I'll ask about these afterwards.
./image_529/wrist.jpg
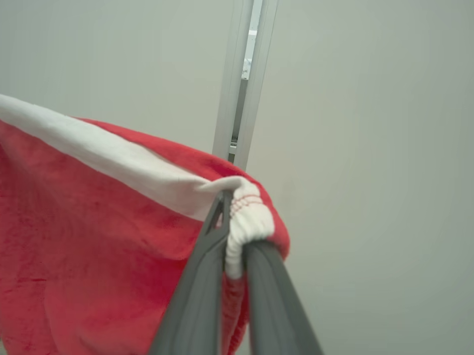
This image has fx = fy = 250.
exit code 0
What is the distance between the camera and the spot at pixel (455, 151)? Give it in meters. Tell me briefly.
Around 0.454 metres.
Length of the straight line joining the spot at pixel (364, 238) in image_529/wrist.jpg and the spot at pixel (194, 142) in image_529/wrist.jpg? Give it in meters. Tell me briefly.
My estimate is 0.424 metres.
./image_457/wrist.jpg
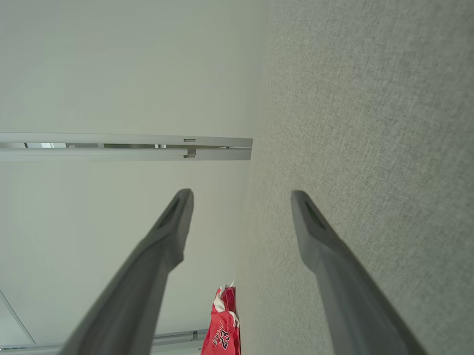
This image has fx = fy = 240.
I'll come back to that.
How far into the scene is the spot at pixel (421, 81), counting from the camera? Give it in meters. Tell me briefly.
I'd say 0.114 metres.
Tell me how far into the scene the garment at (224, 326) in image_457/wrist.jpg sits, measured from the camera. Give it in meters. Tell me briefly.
It's about 0.603 metres away.
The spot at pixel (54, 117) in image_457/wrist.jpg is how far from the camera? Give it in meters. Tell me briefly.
Close to 0.658 metres.
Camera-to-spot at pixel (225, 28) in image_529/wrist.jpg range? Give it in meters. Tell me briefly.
Approximately 0.523 metres.
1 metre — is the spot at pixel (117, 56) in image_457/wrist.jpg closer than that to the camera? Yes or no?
Yes
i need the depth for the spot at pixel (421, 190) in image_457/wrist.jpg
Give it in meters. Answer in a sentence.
The camera is 0.118 metres from the spot at pixel (421, 190) in image_457/wrist.jpg.
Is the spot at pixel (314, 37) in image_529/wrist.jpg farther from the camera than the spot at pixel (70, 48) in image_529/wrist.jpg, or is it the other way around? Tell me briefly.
The spot at pixel (70, 48) in image_529/wrist.jpg, by depth.
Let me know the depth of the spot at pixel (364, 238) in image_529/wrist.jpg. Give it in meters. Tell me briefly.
Depth: 0.517 metres.
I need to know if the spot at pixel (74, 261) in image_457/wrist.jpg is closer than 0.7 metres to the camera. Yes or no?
No
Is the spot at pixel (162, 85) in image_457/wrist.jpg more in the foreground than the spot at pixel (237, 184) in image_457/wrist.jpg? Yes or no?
Yes
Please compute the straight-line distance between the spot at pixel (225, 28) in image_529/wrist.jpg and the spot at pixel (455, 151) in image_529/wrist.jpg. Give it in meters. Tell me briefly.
approx 0.508 metres
